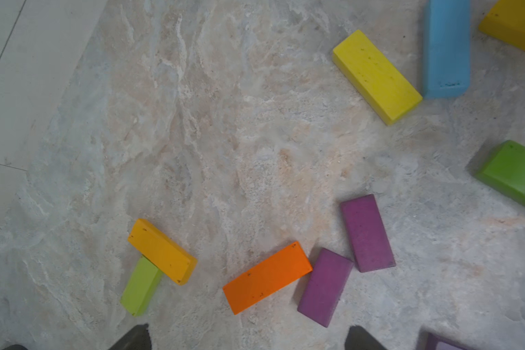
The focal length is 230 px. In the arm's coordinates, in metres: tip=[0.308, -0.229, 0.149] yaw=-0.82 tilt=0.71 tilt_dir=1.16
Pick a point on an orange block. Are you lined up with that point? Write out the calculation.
Orange block: pixel (286, 266)
Where the gripper would land if lowered vertically: (295, 283)
Gap right in the image ≈ -0.006 m
Gap up in the image ≈ 0.016 m
Image right, in the arm's axes = (cos(yaw), sin(yaw)) = (cos(-0.82), sin(-0.82)) = (0.682, -0.731)
Image up, in the arm's axes = (-sin(yaw), cos(yaw)) = (0.731, 0.682)
Move = gap right × image right + gap up × image up = -0.006 × (0.682, -0.731) + 0.016 × (0.731, 0.682) = (0.008, 0.015) m
Goal = tip + move = (0.308, -0.229) + (0.008, 0.015) = (0.316, -0.214) m
Distance to move = √(0.008² + 0.015²) = 0.017 m
Lined up (within 0.02 m)? 0.017 < 0.02, so yes
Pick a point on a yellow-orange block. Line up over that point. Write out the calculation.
Yellow-orange block: pixel (149, 240)
Where the gripper would land if lowered vertically: (295, 283)
Gap right in the image ≈ -0.163 m
Gap up in the image ≈ 0.041 m
Image right, in the arm's axes = (cos(yaw), sin(yaw)) = (cos(-0.82), sin(-0.82)) = (0.682, -0.731)
Image up, in the arm's axes = (-sin(yaw), cos(yaw)) = (0.731, 0.682)
Move = gap right × image right + gap up × image up = -0.163 × (0.682, -0.731) + 0.041 × (0.731, 0.682) = (-0.081, 0.147) m
Goal = tip + move = (0.308, -0.229) + (-0.081, 0.147) = (0.227, -0.082) m
Distance to move = √((-0.081)² + 0.147²) = 0.168 m
Lined up already (within 0.02 m)? 0.168 ≥ 0.02, so no
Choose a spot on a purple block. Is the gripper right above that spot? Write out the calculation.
Purple block: pixel (369, 240)
Where the gripper would land if lowered vertically: (295, 283)
Gap right in the image ≈ 0.066 m
Gap up in the image ≈ 0.038 m
Image right, in the arm's axes = (cos(yaw), sin(yaw)) = (cos(-0.82), sin(-0.82)) = (0.682, -0.731)
Image up, in the arm's axes = (-sin(yaw), cos(yaw)) = (0.731, 0.682)
Move = gap right × image right + gap up × image up = 0.066 × (0.682, -0.731) + 0.038 × (0.731, 0.682) = (0.073, -0.022) m
Goal = tip + move = (0.308, -0.229) + (0.073, -0.022) = (0.381, -0.251) m
Distance to move = √(0.073² + (-0.022)²) = 0.076 m
Lined up (within 0.02 m)? 0.076 ≥ 0.02, so no
